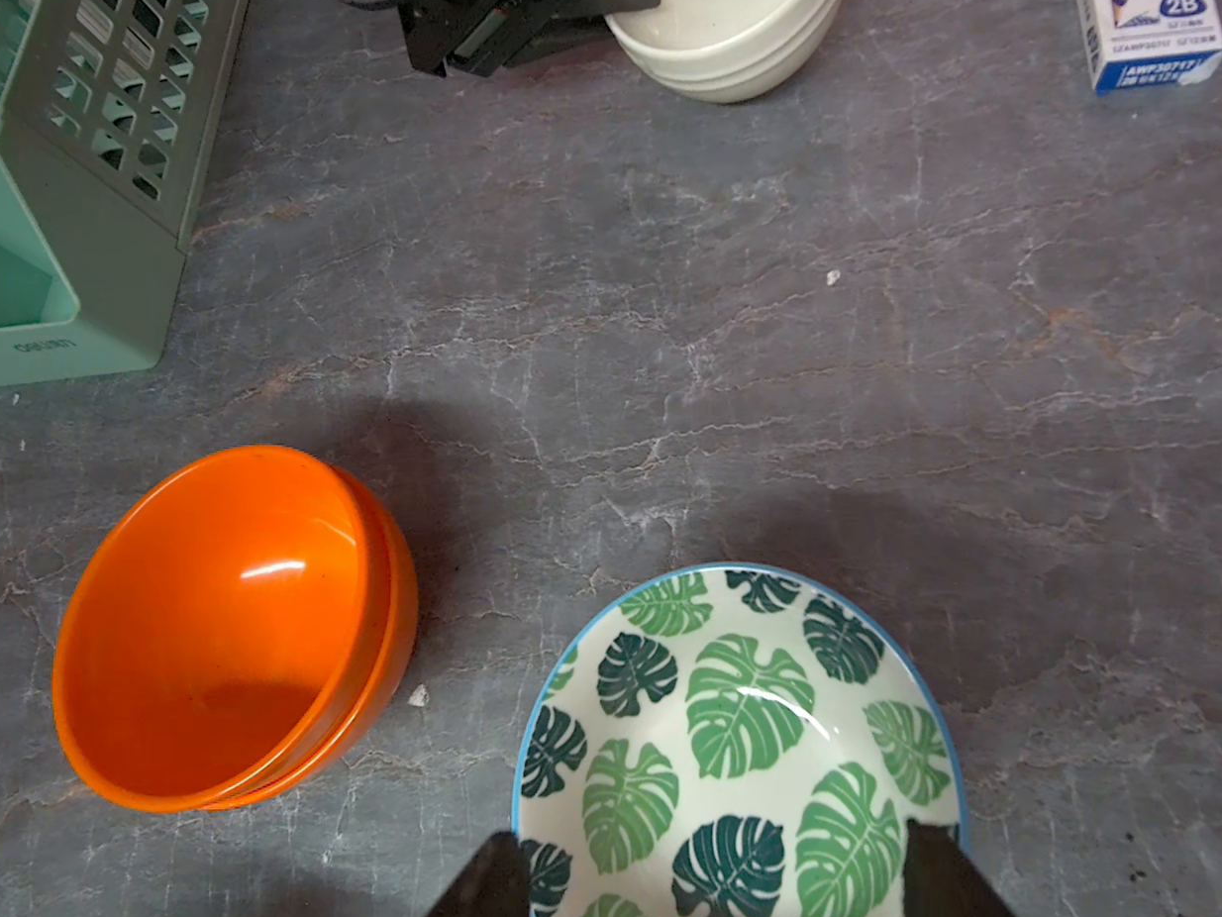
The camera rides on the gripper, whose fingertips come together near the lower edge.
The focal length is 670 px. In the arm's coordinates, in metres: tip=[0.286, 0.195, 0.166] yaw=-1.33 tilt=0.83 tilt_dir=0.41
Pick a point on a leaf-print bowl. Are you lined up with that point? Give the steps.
Leaf-print bowl: at (739, 752)
Going straight down, the gripper lands at: (780, 804)
Offset right in the image ≈ -0.013 m
Offset up in the image ≈ 0.015 m
Image right, in the arm's axes = (cos(yaw), sin(yaw)) = (cos(-1.33), sin(-1.33)) = (0.238, -0.971)
Image up, in the arm's axes = (-sin(yaw), cos(yaw)) = (0.971, 0.238)
Move = offset right * image right + offset up * image up = -0.013 * (0.238, -0.971) + 0.015 * (0.971, 0.238) = (0.011, 0.016) m
New position = tip + move = (0.286, 0.195) + (0.011, 0.016) = (0.297, 0.211) m
Distance to move = sqrt(0.011^2 + 0.016^2) = 0.019 m
Lined up (within 0.02 m)? 0.019 < 0.02, so yes
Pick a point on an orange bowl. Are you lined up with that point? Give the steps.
Orange bowl: at (231, 607)
Going straight down, the gripper lands at: (780, 804)
Offset right in the image ≈ -0.208 m
Offset up in the image ≈ 0.062 m
Image right, in the arm's axes = (cos(yaw), sin(yaw)) = (cos(-1.33), sin(-1.33)) = (0.238, -0.971)
Image up, in the arm's axes = (-sin(yaw), cos(yaw)) = (0.971, 0.238)
Move = offset right * image right + offset up * image up = -0.208 * (0.238, -0.971) + 0.062 * (0.971, 0.238) = (0.011, 0.217) m
New position = tip + move = (0.286, 0.195) + (0.011, 0.217) = (0.297, 0.412) m
Distance to move = sqrt(0.011^2 + 0.217^2) = 0.217 m
Lined up (within 0.02 m)? 0.217 >= 0.02, so no
